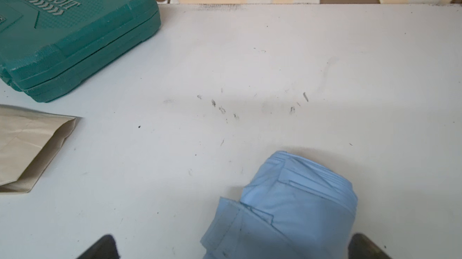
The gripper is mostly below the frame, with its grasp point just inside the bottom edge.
[request] how much to nudge the hand left or right for the blue umbrella @ [281, 237]
In centimeters, please. No need to be exact. Tell me briefly.
[reply] For the blue umbrella @ [281, 237]: 3 centimetres right.
[request] Teleop check — nudging the hand 5 centimetres forward, would it still be short of the blue umbrella @ [281, 237]?
[reply] no
